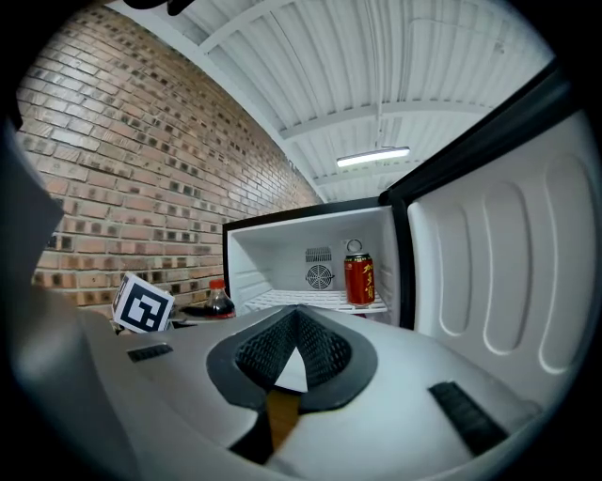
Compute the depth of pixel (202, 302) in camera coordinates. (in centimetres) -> 60.6
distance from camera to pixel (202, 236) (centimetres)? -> 65.8
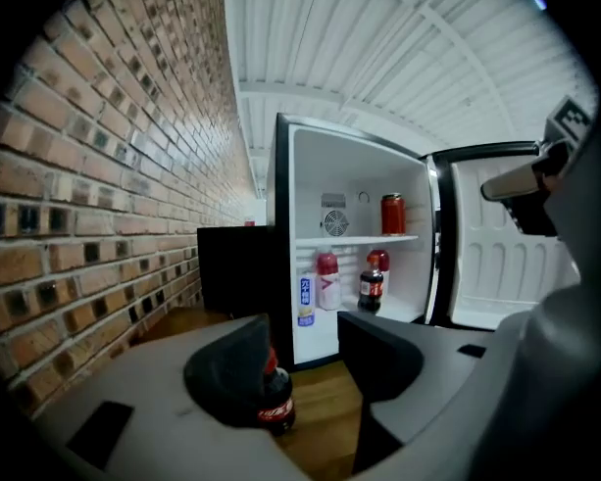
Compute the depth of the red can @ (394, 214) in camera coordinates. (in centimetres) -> 34.8
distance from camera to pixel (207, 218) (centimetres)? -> 83.7
